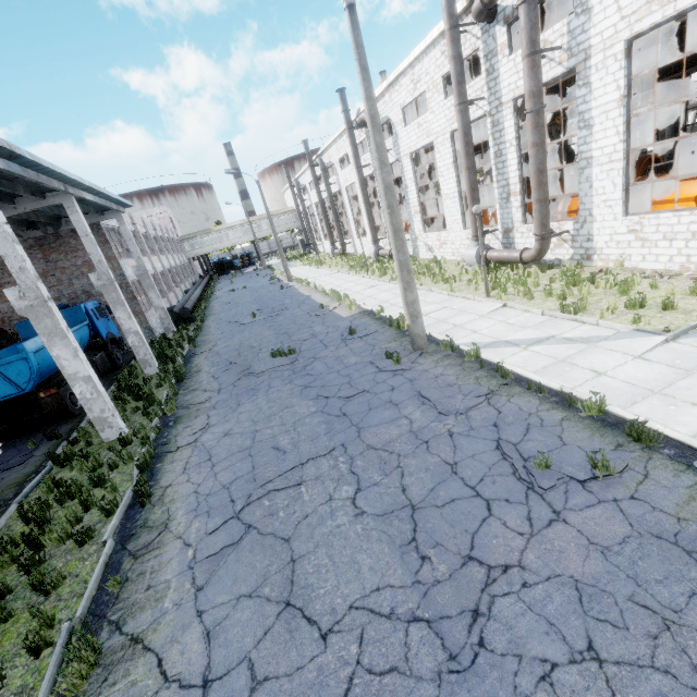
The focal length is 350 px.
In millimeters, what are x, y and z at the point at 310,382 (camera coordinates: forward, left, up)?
(10648, 1148, -1048)

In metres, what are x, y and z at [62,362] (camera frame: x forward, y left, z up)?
(9.66, 7.92, -0.38)

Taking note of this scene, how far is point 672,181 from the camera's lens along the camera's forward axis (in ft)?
42.7

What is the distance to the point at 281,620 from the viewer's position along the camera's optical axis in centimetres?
435

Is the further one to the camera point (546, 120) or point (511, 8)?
point (546, 120)

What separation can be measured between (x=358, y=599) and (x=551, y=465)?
11.2ft

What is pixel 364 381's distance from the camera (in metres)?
9.77

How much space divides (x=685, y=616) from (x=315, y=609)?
3867mm

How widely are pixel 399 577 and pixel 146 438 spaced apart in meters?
8.44

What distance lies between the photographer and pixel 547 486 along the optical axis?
5.01m

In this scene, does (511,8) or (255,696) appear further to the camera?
(511,8)

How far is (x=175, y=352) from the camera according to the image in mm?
17578

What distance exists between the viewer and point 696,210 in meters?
10.4

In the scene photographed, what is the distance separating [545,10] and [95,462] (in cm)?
2809

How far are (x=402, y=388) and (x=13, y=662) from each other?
313 inches

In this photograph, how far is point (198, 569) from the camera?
5309 mm

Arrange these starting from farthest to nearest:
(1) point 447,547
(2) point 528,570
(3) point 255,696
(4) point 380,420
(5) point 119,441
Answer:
(5) point 119,441 → (4) point 380,420 → (1) point 447,547 → (2) point 528,570 → (3) point 255,696

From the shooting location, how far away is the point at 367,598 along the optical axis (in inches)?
170

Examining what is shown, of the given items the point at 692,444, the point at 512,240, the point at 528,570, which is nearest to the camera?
the point at 528,570

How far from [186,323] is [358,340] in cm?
1728

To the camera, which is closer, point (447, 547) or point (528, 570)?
point (528, 570)

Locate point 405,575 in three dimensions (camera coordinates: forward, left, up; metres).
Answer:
(4.45, -0.73, -2.90)

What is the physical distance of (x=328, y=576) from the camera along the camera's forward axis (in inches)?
186
